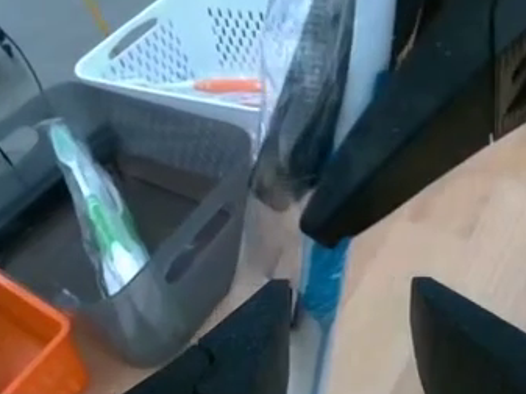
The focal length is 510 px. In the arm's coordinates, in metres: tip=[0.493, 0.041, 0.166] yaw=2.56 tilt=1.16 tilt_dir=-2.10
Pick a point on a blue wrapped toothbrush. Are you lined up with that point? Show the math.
Blue wrapped toothbrush: pixel (319, 296)
Spot straight below the gripper: (345, 295)
Error right in the picture ≈ -0.005 m
Error up in the picture ≈ -0.009 m
Picture right, in the arm's axes = (cos(yaw), sin(yaw)) = (cos(2.56), sin(2.56)) = (-0.836, 0.549)
Picture up, in the arm's axes = (-sin(yaw), cos(yaw)) = (-0.549, -0.836)
Move = error right × picture right + error up × picture up = -0.005 × (-0.836, 0.549) + (-0.009) × (-0.549, -0.836) = (0.009, 0.005) m
New position = tip + move = (0.493, 0.041) + (0.009, 0.005) = (0.502, 0.046) m
Length of the move = √(0.009² + 0.005²) = 0.010 m
Lined up (within 0.02 m)? 0.010 < 0.02, so yes
